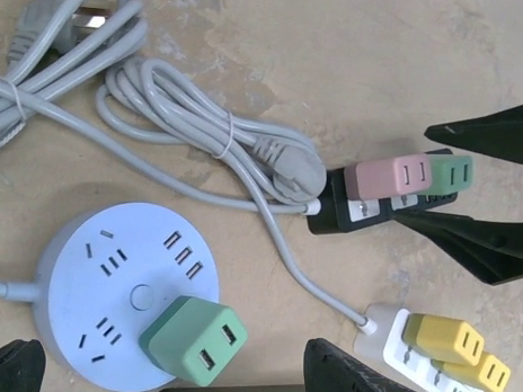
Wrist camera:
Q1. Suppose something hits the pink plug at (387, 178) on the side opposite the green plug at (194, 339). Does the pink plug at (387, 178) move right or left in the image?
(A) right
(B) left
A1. (B)

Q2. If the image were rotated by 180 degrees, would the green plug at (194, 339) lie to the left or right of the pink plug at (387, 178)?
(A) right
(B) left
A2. (A)

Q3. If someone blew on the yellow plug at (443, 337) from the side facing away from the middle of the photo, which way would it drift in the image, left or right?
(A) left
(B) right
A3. (A)

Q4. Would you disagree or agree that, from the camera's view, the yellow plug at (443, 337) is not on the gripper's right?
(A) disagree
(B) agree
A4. (A)

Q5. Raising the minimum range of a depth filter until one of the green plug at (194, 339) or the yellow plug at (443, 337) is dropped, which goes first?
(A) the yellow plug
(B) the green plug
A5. (B)

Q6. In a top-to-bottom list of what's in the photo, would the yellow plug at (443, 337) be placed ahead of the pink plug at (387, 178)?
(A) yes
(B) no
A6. (B)

